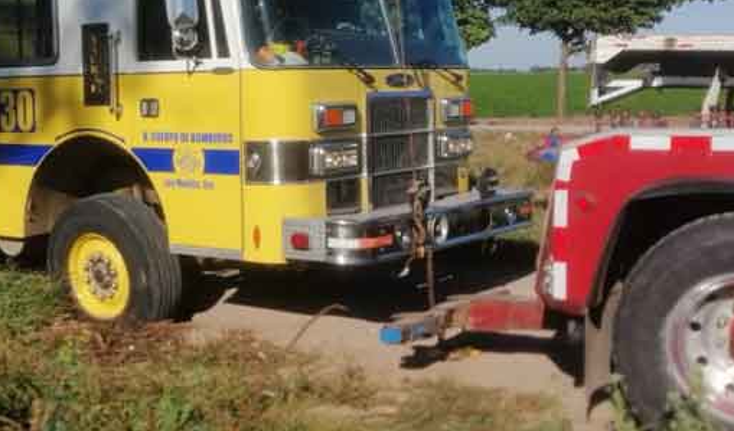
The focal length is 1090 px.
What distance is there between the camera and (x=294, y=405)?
4857mm

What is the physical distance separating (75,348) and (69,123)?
218 cm

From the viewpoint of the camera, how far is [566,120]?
977 inches

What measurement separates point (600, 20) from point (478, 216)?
47.8 ft

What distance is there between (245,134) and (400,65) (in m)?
1.33

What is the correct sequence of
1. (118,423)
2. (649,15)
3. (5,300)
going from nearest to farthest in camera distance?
(118,423) → (5,300) → (649,15)

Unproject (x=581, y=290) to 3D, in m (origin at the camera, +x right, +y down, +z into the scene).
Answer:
(0.94, 0.33, 4.95)

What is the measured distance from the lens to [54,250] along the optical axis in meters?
7.28

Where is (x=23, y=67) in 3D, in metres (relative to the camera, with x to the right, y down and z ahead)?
(-2.39, -1.03, 7.45)

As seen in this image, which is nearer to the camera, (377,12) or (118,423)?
(118,423)

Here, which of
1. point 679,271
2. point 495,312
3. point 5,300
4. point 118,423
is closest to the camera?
point 118,423

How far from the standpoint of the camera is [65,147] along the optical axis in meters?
7.32

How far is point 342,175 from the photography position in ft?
22.1

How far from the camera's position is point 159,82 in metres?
6.81

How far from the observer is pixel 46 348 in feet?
19.8

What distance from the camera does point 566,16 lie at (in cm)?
2098

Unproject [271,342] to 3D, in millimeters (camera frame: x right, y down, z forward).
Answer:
(-587, 781, 6755)

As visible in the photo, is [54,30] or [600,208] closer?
[600,208]

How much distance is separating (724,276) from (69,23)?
456cm

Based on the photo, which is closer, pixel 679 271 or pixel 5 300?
pixel 679 271

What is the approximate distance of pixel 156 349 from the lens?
6.38 meters

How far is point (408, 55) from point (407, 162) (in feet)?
2.43

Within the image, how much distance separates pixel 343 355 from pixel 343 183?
1.05m
